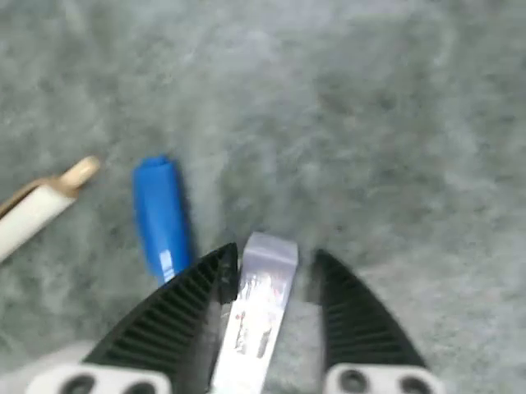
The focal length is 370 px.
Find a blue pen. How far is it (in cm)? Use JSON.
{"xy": [160, 217], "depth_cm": 11.6}
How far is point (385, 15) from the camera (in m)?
0.100
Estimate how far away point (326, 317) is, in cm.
9.6
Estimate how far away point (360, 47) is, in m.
0.103
